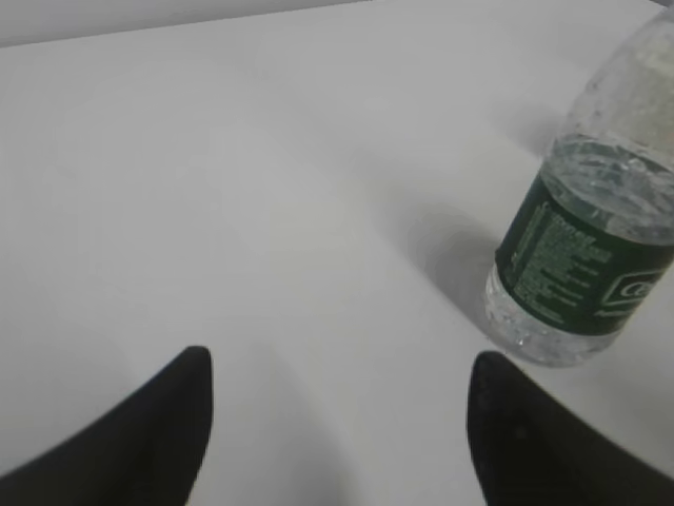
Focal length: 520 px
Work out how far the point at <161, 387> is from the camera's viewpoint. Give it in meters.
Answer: 0.096 m.
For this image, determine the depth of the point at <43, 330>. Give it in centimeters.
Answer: 21.0 cm.
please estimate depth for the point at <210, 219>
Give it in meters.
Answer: 0.272 m.
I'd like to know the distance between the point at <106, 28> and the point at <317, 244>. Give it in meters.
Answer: 0.312 m.
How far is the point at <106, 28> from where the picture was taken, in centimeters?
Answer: 44.3 cm.
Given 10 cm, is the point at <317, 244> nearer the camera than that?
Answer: Nope.
